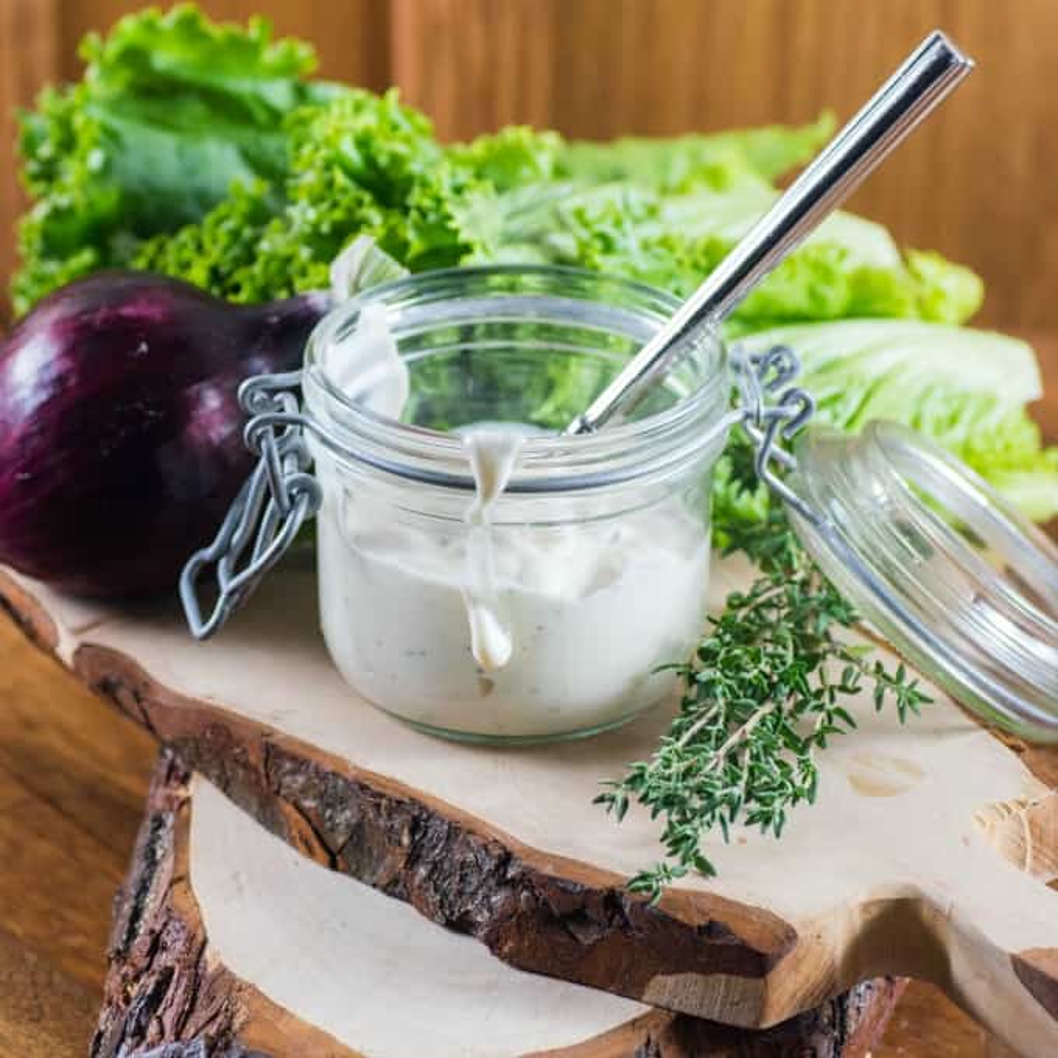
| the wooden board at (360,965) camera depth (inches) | 19.4 |
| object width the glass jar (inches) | 3.6 |
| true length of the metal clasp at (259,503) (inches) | 2.2 |
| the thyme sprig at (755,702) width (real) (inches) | 1.8 |
